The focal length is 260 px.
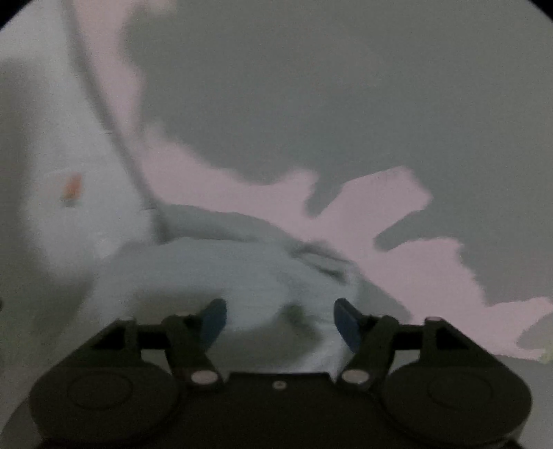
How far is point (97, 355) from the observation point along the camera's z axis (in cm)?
5.5

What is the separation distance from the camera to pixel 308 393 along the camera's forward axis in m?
0.051

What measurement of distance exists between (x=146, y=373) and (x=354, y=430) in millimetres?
50

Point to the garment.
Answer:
(52, 172)

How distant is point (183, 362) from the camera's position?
6.2cm

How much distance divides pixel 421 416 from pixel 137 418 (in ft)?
0.192

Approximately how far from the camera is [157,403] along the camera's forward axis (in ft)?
0.139

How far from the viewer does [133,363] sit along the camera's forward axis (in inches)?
2.16

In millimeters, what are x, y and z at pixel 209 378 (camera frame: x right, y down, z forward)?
(-18, 34, 55)

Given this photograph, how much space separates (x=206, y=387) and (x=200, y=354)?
0.056ft

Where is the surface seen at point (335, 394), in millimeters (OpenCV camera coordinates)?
(12, 36, 50)

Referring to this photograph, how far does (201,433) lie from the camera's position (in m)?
0.037

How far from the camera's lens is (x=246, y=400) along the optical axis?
0.158ft

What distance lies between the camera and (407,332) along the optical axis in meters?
0.082
